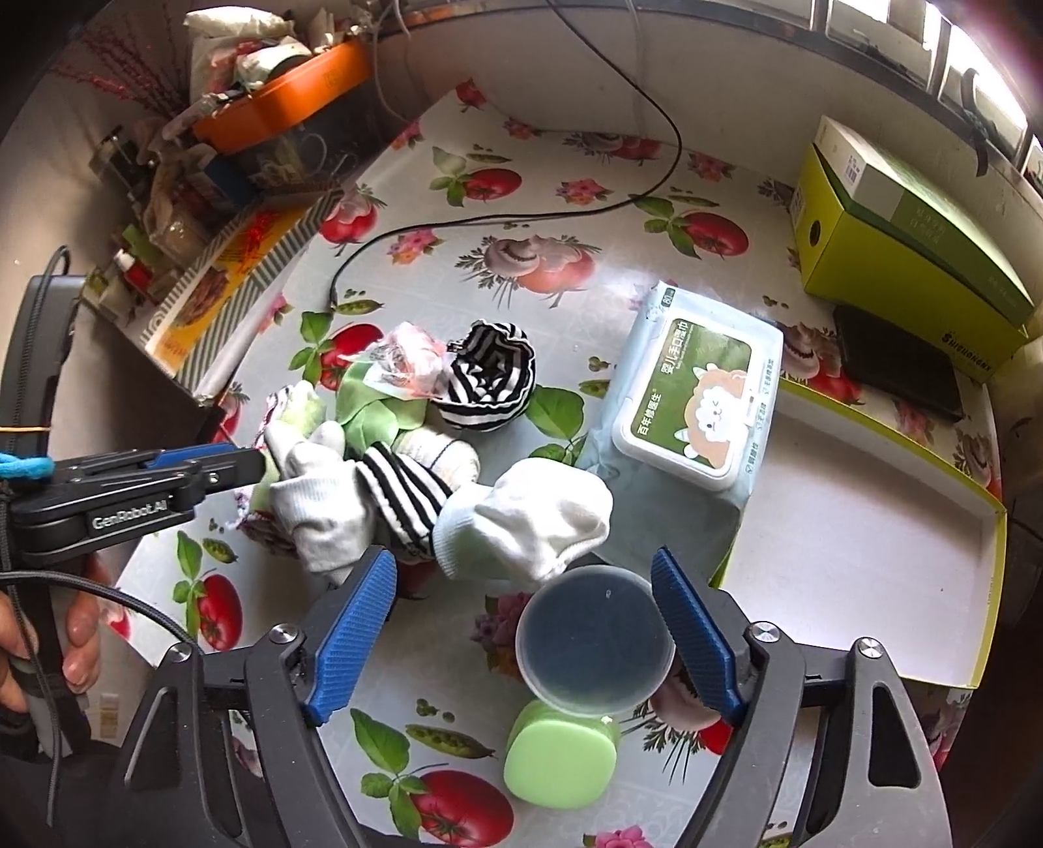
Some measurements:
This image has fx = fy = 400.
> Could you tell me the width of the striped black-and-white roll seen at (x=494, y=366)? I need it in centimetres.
Just about 5.2 cm.
